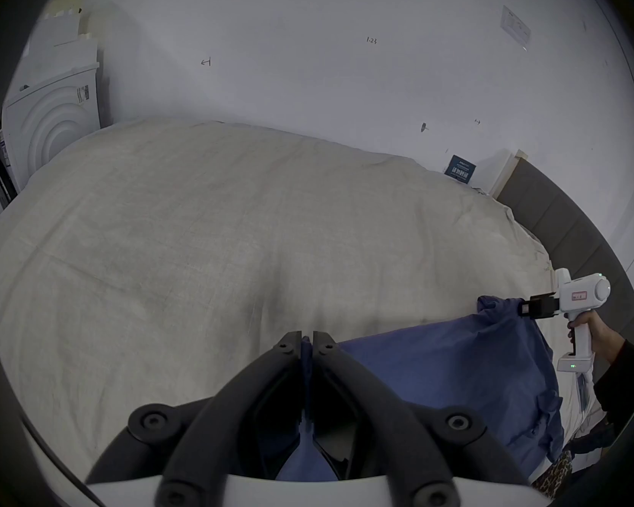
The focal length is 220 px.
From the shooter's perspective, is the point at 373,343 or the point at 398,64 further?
the point at 398,64

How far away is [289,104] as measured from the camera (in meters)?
0.735

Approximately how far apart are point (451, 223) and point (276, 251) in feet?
1.623

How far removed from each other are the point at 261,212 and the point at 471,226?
0.613 meters

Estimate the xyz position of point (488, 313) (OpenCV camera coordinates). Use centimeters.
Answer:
(30.6, 11.3, 30.0)

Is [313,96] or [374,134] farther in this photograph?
[374,134]

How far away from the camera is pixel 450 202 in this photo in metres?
0.633

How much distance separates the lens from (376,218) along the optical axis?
44.5 cm

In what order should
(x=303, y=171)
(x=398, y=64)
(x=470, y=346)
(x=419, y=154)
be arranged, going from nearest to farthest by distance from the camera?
1. (x=470, y=346)
2. (x=303, y=171)
3. (x=398, y=64)
4. (x=419, y=154)

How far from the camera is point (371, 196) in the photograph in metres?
0.509

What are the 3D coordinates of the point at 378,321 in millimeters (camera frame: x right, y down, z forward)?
(84, 93, 279)

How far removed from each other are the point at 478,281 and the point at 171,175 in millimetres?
720

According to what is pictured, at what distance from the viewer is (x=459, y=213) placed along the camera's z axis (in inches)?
23.26

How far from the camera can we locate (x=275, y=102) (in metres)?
0.725

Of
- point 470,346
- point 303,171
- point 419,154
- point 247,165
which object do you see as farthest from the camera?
point 419,154

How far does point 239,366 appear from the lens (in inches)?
7.85

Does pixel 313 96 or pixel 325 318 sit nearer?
pixel 325 318

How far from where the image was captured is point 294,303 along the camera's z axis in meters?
0.267

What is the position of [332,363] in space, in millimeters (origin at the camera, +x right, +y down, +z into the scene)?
(7, 44, 80)

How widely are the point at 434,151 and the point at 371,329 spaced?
966mm

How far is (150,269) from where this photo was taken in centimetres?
23.5

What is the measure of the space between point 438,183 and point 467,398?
75.2 centimetres

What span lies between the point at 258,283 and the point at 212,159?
38.4 cm
